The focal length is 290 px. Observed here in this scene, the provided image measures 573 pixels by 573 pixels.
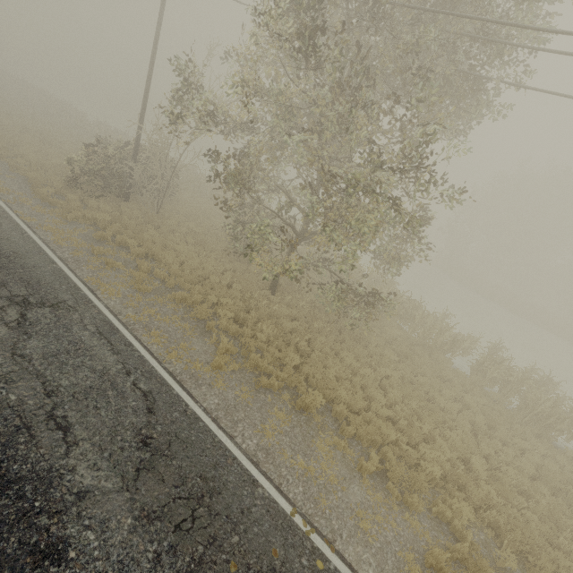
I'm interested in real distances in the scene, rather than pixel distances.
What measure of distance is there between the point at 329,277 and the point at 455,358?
8.99 meters

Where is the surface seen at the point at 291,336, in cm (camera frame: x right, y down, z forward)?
(21, 211, 1214)

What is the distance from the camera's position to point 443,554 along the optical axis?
615 centimetres

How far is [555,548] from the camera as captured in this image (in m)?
7.27

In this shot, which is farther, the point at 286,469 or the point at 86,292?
the point at 86,292

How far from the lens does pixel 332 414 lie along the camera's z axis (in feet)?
29.6

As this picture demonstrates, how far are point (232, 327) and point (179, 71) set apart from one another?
9309mm

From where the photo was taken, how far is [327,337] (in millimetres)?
12844

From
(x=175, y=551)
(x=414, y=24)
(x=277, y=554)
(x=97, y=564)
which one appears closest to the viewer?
(x=97, y=564)

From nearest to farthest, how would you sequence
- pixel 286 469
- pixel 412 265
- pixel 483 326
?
1. pixel 286 469
2. pixel 483 326
3. pixel 412 265

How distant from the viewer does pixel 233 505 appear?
5.73 m

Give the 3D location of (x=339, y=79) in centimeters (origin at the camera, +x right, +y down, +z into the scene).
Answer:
(140, -546, 755)

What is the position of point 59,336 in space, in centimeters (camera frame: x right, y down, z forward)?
(-605, 132, 764)

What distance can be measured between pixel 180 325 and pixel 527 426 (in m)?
14.7

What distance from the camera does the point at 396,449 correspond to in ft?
28.7

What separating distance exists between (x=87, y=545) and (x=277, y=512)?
3.33 m

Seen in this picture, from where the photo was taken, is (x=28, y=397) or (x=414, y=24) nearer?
(x=28, y=397)

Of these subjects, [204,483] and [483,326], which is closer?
[204,483]

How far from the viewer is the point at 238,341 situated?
10500 millimetres

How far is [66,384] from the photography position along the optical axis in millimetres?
6570

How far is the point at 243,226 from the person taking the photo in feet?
52.3
